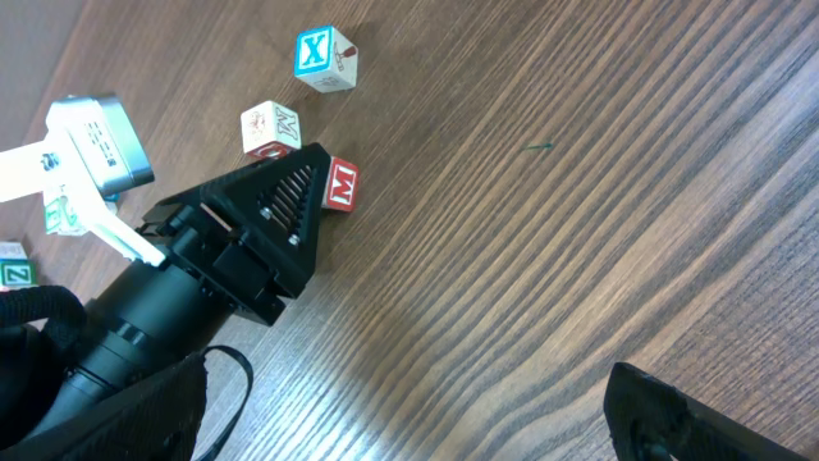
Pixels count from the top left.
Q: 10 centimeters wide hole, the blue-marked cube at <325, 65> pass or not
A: Yes
